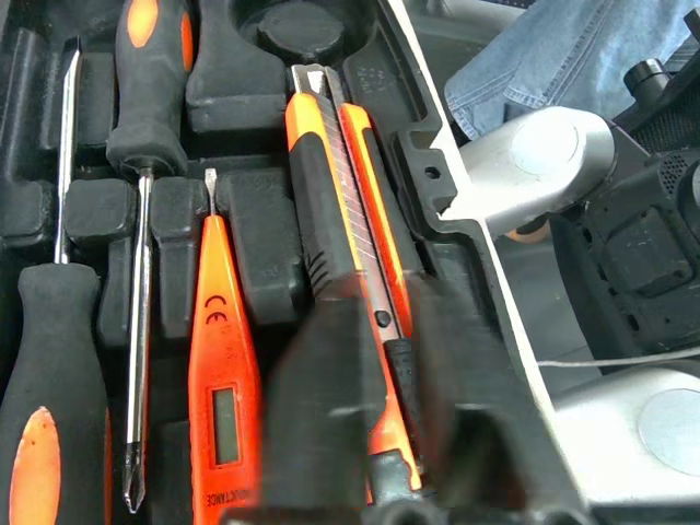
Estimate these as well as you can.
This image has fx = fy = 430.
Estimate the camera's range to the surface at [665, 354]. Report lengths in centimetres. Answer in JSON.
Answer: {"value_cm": 26.4}
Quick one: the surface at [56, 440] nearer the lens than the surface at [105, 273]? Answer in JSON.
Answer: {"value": true}
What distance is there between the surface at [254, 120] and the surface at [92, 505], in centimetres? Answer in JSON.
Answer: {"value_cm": 12.0}
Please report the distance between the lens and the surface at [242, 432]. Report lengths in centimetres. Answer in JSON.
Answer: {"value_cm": 10.2}
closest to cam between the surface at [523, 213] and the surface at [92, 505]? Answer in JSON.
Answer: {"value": "surface at [92, 505]"}
